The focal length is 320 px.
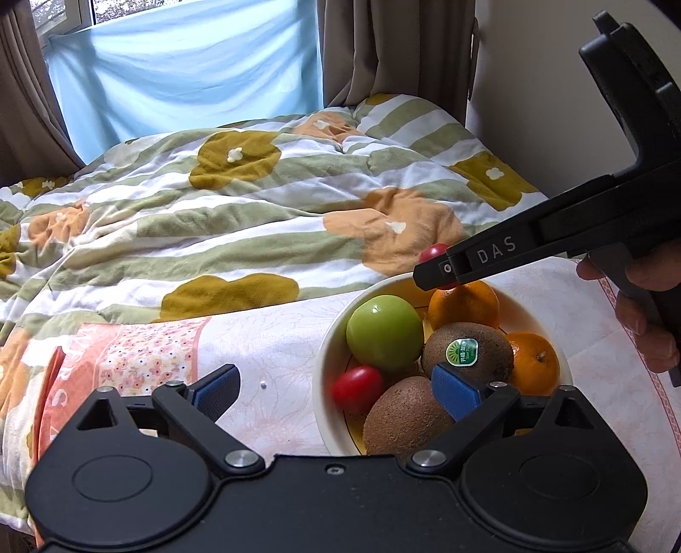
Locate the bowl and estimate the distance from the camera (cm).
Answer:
[327, 362], 21.5 cm

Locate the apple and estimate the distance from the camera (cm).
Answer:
[384,333], 20.9 cm

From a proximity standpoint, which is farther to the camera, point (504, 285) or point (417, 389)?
point (504, 285)

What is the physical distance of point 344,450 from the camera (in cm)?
18.0

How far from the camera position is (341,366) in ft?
0.732

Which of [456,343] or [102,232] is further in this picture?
[102,232]

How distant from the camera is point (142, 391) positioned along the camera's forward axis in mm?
228

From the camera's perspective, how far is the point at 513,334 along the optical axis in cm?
20.5

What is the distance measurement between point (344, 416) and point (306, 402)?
36 mm

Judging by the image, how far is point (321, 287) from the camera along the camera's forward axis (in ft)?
1.713

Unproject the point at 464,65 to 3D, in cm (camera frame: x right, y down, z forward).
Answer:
(51.8, -92.4, 94.5)

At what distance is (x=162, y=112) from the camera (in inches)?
40.57

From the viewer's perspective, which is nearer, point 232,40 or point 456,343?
point 456,343

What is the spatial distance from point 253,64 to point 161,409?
4.528 ft

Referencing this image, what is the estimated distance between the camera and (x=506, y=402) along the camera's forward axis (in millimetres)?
83

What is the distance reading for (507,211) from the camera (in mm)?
652

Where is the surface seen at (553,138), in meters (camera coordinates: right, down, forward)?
(0.697, -0.502, 0.742)

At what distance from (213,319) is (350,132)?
0.853 meters

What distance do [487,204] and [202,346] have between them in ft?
2.210
